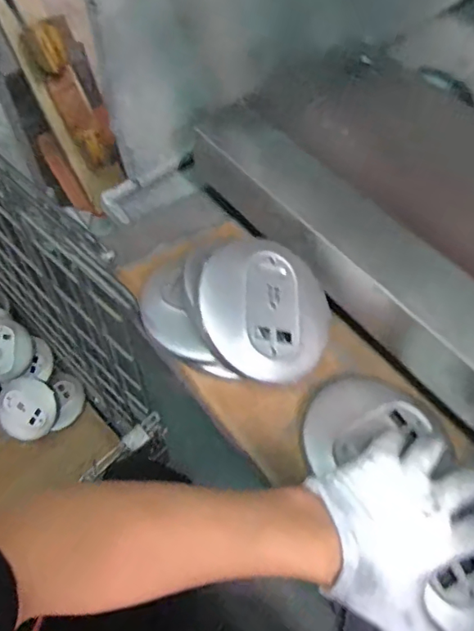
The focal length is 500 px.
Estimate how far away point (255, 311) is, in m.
0.450
